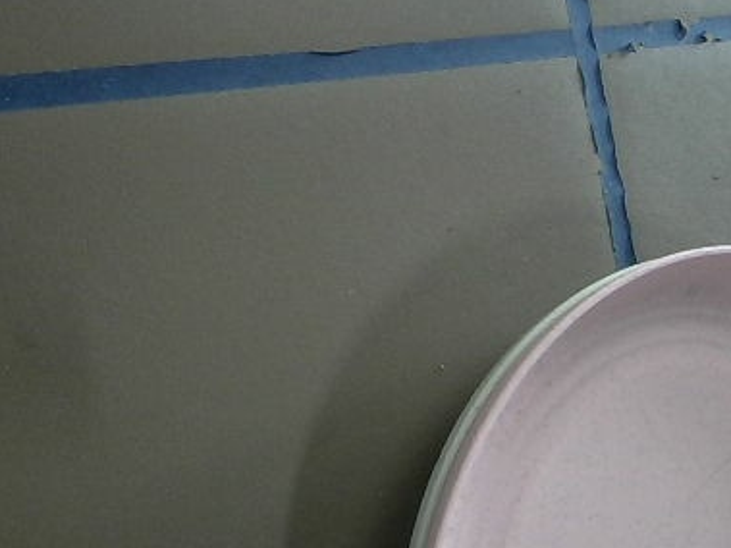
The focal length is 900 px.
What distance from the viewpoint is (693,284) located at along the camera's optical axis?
0.287 m

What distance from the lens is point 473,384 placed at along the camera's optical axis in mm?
293

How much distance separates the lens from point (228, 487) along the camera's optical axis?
0.261 meters

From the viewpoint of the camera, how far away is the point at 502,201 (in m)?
0.301

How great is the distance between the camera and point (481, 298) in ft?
0.970

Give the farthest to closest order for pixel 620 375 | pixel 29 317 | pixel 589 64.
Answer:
pixel 589 64, pixel 620 375, pixel 29 317

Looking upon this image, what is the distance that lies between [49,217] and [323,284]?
80mm

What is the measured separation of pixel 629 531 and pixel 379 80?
168mm

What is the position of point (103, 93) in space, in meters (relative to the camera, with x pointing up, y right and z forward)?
(0.051, -0.073, 0.251)

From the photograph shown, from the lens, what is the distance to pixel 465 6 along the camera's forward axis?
0.298 m

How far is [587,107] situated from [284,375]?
14.5 centimetres

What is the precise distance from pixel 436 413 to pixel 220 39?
0.134m

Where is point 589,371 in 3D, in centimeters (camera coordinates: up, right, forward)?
(-3.1, 7.2, 28.8)

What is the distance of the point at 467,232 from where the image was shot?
0.295m

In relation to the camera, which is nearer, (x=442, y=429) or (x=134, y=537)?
(x=134, y=537)

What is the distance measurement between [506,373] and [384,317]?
1.79 inches

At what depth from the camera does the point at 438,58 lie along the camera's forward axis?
0.963ft

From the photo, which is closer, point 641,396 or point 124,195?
point 124,195

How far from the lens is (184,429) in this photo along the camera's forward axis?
25.7 cm

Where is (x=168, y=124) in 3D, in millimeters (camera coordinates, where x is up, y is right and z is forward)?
(43, -57, 258)

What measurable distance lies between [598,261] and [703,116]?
77mm

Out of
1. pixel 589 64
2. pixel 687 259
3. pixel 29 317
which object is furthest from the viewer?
pixel 589 64

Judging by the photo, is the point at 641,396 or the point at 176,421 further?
the point at 641,396
